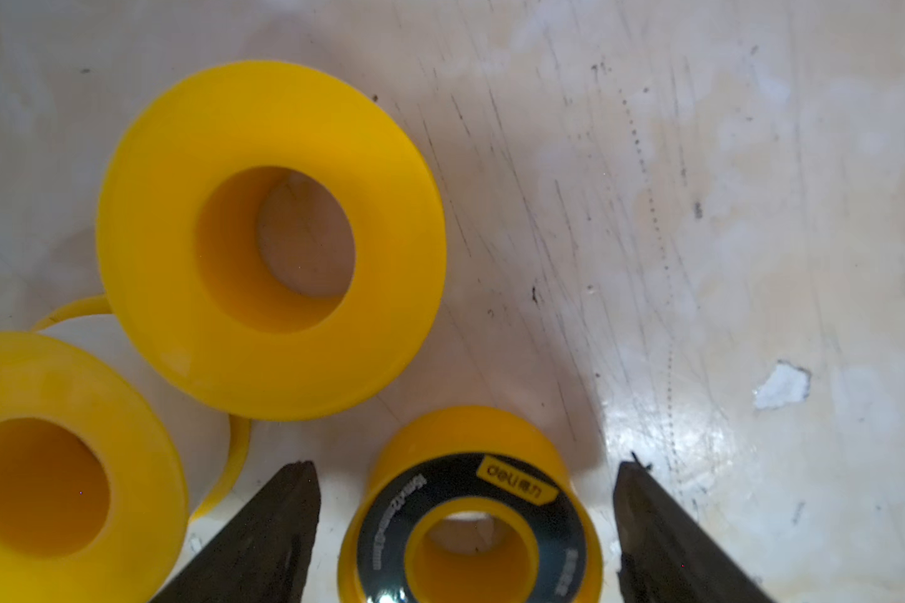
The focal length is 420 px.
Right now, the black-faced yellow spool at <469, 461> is 1.8cm from the gripper tips.
